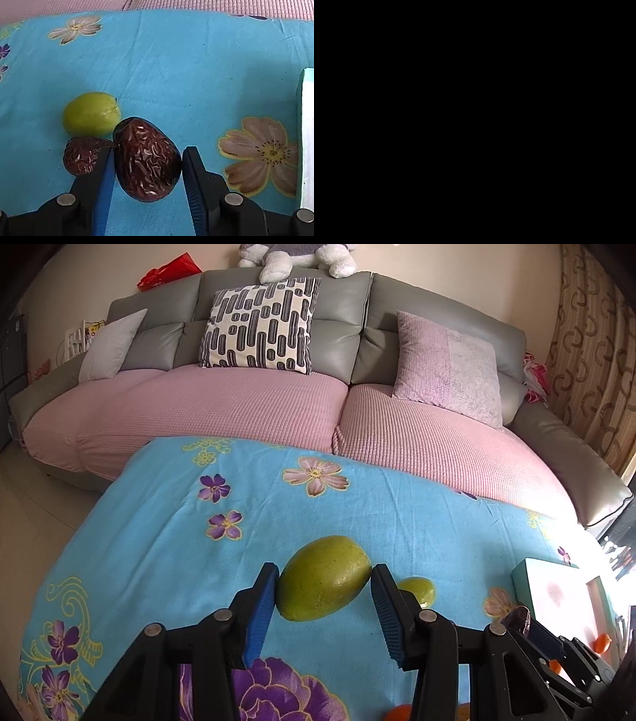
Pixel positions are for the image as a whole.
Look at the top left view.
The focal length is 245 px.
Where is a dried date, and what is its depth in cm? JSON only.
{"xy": [146, 158], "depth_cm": 11.1}
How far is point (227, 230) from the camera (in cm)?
6.6
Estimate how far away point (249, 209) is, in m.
0.07
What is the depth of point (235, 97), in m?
0.21
